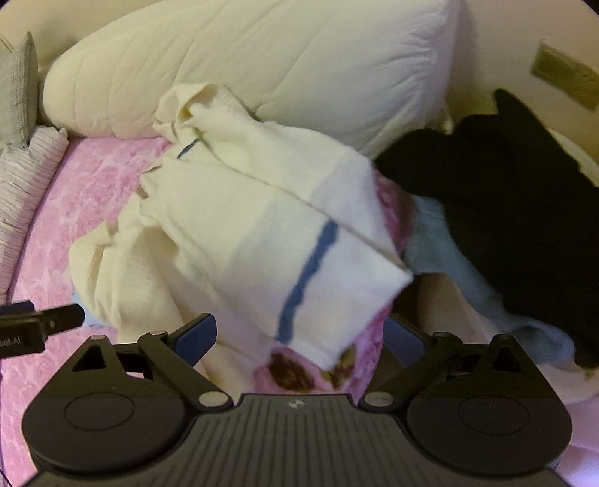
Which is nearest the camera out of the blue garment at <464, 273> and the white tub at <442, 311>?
blue garment

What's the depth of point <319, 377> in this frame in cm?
31.9

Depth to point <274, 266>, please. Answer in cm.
27.1

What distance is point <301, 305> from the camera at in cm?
28.5

